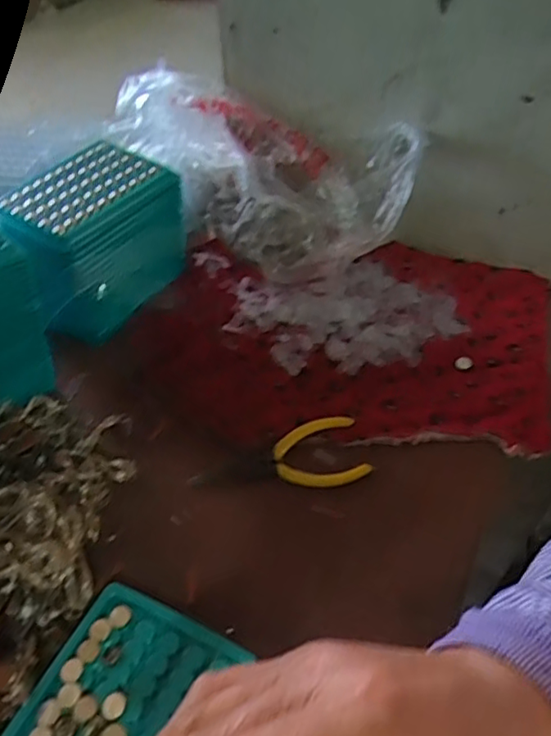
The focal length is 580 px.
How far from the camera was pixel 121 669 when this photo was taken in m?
0.307

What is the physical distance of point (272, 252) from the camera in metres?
0.552

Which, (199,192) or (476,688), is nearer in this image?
(476,688)

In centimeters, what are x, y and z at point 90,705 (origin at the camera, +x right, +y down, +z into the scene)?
(-9.2, 16.7, 28.8)

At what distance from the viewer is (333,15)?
1.633ft

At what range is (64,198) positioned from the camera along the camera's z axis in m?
0.469

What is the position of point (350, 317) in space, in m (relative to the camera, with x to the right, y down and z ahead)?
(0.064, -0.044, 0.507)

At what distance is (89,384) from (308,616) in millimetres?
247

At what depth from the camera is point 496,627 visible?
0.798ft

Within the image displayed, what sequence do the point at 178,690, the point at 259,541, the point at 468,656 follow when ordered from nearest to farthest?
1. the point at 468,656
2. the point at 178,690
3. the point at 259,541

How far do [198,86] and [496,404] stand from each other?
397 mm

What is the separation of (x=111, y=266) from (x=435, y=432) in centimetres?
27.8

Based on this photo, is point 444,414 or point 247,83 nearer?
point 444,414

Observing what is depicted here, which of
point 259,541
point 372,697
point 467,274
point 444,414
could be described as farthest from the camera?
point 467,274

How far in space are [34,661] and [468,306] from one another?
424 millimetres

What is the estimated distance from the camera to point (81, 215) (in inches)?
17.79

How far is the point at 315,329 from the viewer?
0.499 m

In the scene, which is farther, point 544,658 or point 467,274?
point 467,274

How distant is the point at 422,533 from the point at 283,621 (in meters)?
0.105

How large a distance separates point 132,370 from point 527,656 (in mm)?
344

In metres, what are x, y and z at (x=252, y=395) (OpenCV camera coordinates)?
(-0.018, 0.021, 0.447)

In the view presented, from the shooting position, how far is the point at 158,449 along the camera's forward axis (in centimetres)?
42.5

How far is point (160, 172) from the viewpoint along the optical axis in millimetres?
497
